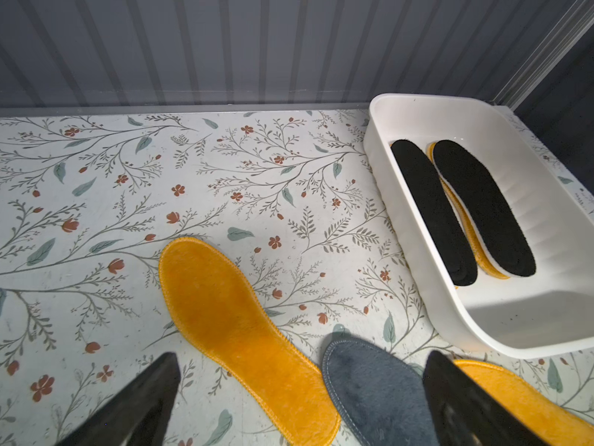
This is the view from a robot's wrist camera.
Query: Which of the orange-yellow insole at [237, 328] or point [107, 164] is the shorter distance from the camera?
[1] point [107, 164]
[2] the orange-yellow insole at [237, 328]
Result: [2]
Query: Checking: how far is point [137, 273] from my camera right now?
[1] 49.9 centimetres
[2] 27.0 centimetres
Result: [2]
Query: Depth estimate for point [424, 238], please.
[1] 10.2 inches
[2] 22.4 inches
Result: [1]
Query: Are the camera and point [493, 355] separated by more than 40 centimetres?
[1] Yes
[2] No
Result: [2]
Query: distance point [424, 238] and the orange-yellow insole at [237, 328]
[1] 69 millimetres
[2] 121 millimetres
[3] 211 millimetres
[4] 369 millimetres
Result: [3]
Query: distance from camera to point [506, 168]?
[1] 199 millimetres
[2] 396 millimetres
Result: [2]
